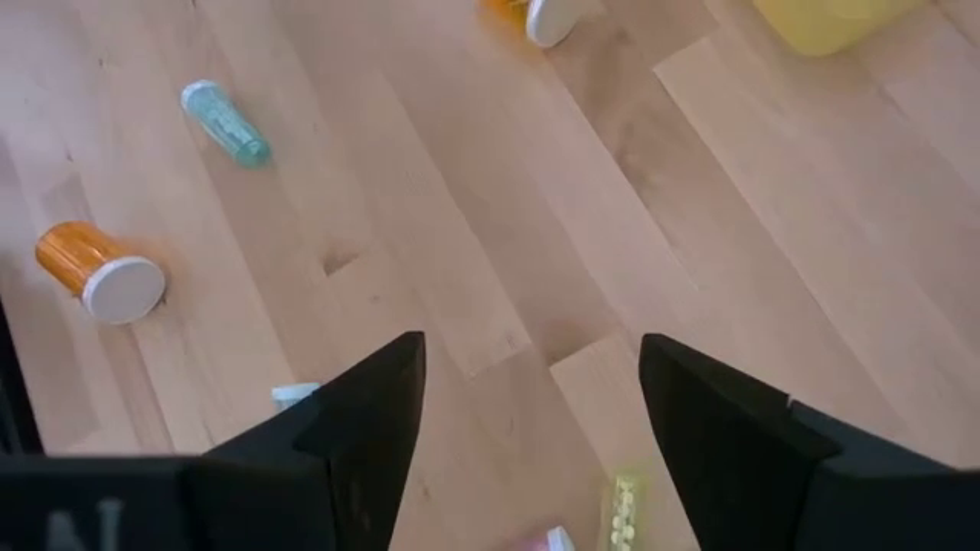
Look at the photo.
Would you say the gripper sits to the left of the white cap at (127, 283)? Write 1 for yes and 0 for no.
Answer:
0
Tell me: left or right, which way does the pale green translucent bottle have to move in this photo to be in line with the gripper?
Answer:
Right.
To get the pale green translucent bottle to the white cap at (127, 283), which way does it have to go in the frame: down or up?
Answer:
Down.
